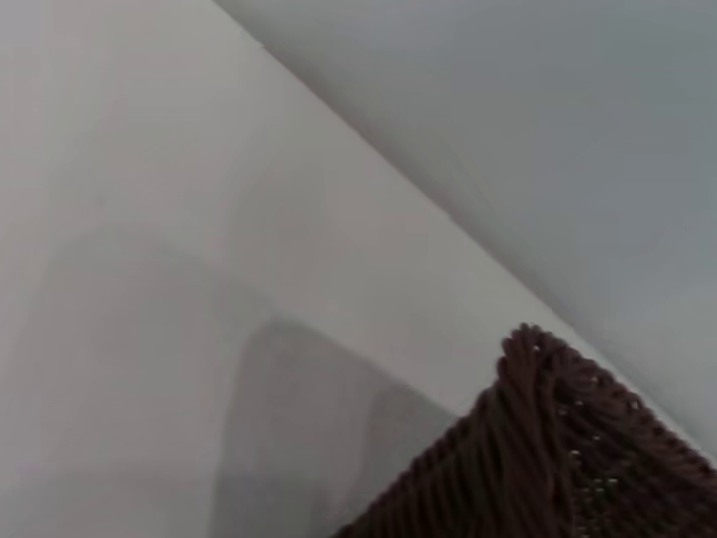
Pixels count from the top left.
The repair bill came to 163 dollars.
In this picture, how far from the camera is the point at (117,362) in cm? About 24.5 centimetres.
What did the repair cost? 163 dollars
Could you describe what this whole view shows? A dark, ribbed, textured object pokes in from the lower right corner, in front of plain pale surfaces. A diagonal edge separates a whitish area from a cooler grey one, and soft grey shadows fall on the lower left part.
I need the actual distance from the point at (85,224) to the point at (474,140), not the on-screen one. I need it in cm. About 21.5 centimetres.
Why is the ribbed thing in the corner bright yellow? It isn't yellow; it's dark brown.
Which is nearer in depth, the point at (491,356) or the point at (85,224)? The point at (85,224).
Estimate the true distance between the point at (117,362) and the point at (35,160). I need it in cm. About 6.6 centimetres.
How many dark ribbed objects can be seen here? Just one
